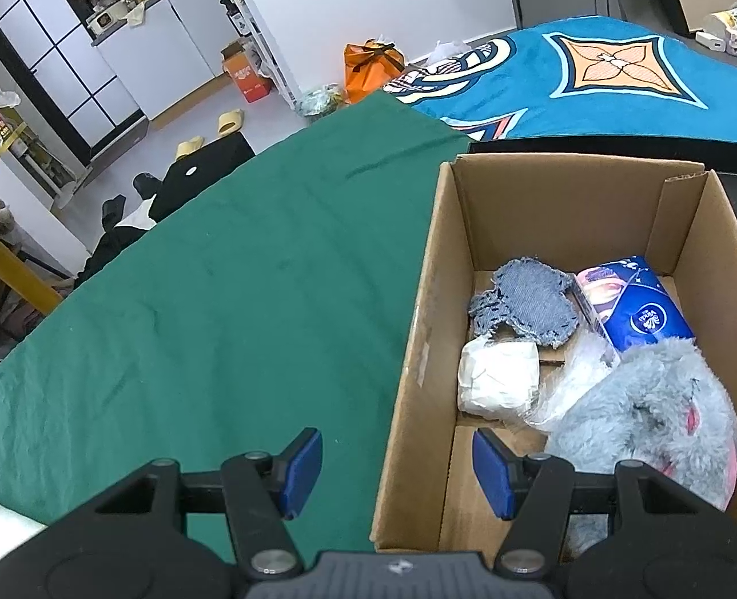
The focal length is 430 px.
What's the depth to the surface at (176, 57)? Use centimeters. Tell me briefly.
193.3 centimetres from the camera.

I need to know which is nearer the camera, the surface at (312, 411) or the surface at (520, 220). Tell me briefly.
The surface at (520, 220), it seems.

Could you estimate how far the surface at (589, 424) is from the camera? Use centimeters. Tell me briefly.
About 12.4 centimetres.

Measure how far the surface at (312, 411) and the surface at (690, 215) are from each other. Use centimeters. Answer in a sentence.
I get 26.7 centimetres.

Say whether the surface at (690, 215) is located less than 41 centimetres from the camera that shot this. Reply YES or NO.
YES

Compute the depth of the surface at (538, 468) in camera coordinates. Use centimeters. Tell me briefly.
About 9.0 centimetres from the camera.

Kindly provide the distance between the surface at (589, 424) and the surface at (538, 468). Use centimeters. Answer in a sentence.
The distance is about 4.8 centimetres.

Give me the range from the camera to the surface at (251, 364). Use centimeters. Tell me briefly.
Around 32.4 centimetres.

